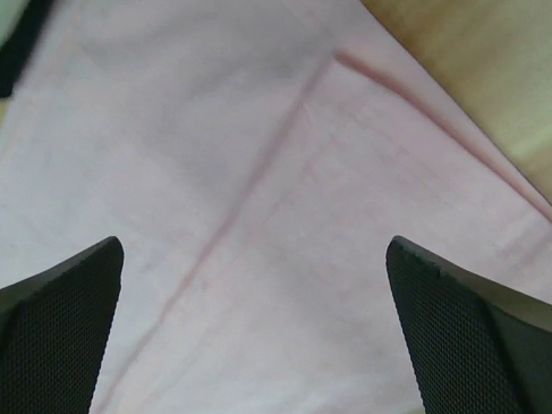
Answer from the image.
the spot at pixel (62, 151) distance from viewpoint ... 27 centimeters
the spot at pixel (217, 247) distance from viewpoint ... 26 centimeters
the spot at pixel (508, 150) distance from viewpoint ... 19 centimeters
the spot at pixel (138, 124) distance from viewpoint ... 24 centimeters
